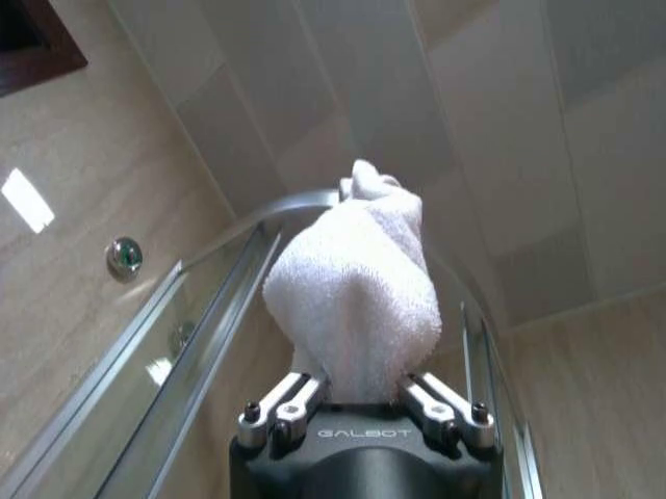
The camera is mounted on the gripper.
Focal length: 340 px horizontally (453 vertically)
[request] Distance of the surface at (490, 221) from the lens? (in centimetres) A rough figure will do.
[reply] Approximately 120 centimetres.
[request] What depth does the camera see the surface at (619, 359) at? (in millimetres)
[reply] Around 1122 millimetres.
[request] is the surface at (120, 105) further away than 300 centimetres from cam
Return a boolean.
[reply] false
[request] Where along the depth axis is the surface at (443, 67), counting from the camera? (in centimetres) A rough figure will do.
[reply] The camera is 102 centimetres from the surface at (443, 67).
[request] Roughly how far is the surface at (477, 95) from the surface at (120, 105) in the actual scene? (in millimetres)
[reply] Just about 1122 millimetres.
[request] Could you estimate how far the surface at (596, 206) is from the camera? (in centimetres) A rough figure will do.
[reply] Roughly 111 centimetres.
